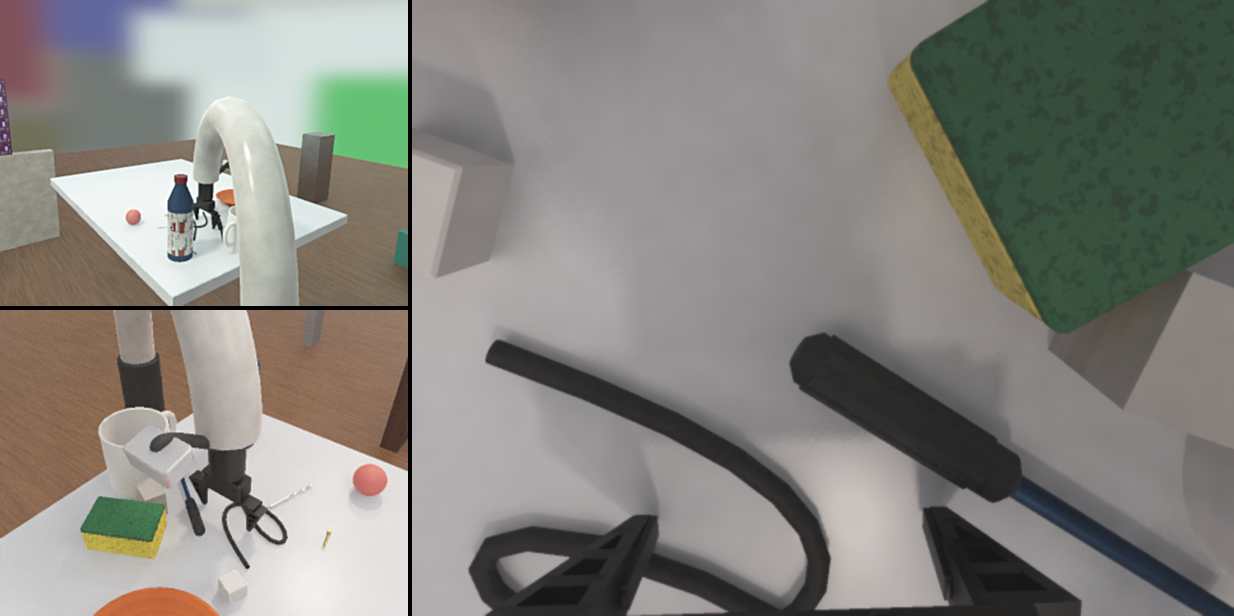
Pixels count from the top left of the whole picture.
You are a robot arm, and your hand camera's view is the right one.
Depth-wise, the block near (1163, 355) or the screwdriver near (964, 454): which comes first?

The block

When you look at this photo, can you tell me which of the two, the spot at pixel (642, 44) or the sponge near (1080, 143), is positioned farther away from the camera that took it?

The spot at pixel (642, 44)

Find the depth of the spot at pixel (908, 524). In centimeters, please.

16.1 cm

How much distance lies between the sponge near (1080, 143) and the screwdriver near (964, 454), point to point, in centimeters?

7.2 cm

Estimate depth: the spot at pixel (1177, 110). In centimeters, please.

10.2 cm

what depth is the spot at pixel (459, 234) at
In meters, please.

0.124 m

